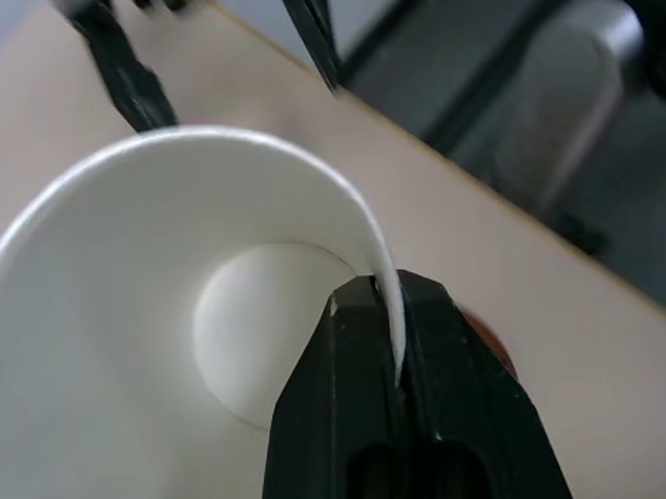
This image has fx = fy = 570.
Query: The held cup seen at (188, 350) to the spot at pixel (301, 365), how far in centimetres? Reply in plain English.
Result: It comes to 7.6 centimetres.
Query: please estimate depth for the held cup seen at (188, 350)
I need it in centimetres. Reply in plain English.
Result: 14.0 centimetres, roughly.
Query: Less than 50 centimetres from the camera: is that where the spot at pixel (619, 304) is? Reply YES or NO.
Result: YES
